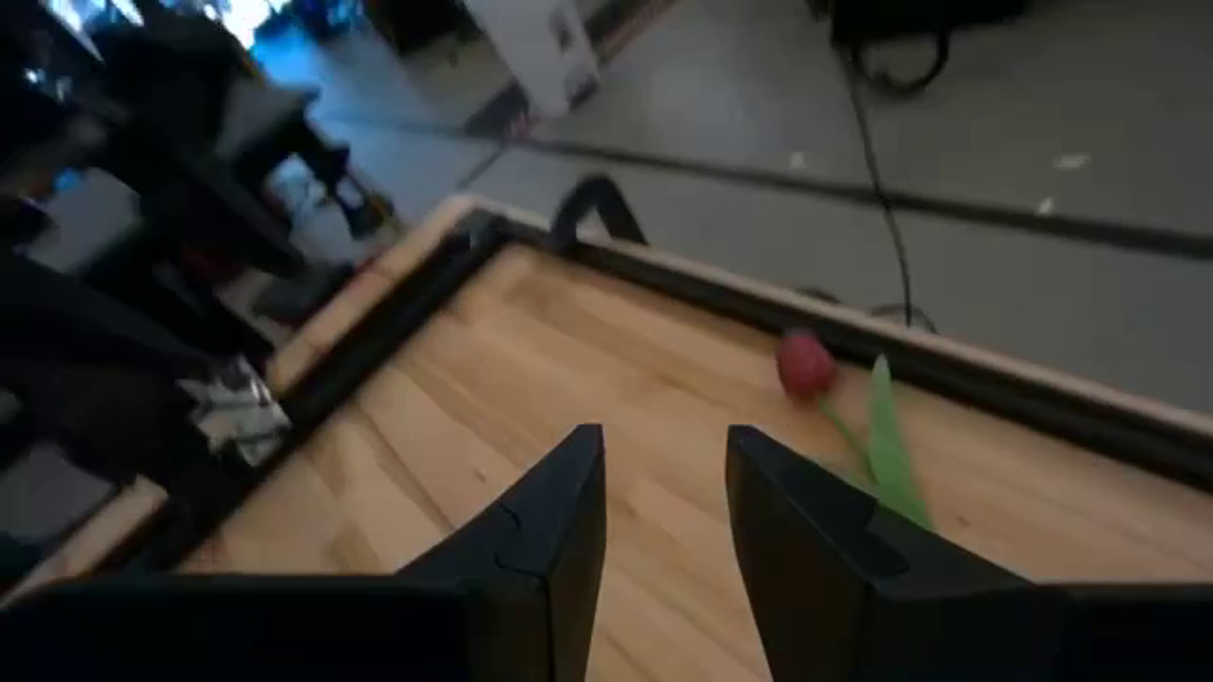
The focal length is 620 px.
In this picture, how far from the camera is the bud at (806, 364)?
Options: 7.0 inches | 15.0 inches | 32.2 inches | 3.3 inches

15.0 inches

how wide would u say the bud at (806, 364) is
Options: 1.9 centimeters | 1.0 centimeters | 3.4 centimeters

3.4 centimeters

